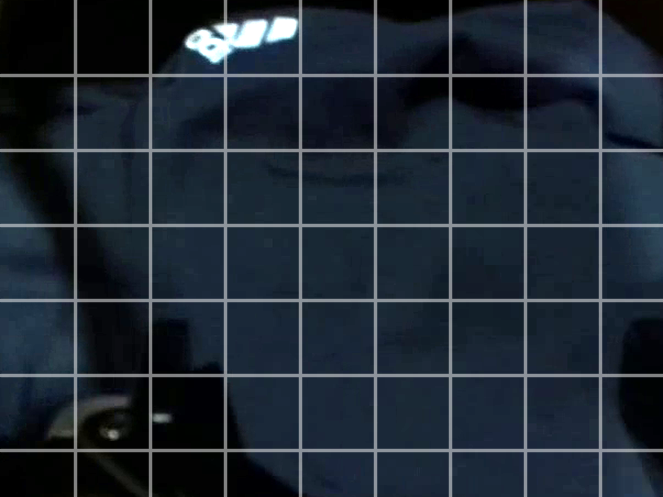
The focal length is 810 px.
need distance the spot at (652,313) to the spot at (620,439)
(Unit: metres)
0.027 m
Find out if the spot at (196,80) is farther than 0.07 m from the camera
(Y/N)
Y
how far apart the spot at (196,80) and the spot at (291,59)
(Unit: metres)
0.021 m
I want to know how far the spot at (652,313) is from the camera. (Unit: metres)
0.172 m
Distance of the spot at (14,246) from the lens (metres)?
0.184 m
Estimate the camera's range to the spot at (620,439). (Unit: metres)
0.165 m
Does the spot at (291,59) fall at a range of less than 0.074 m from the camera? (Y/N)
N
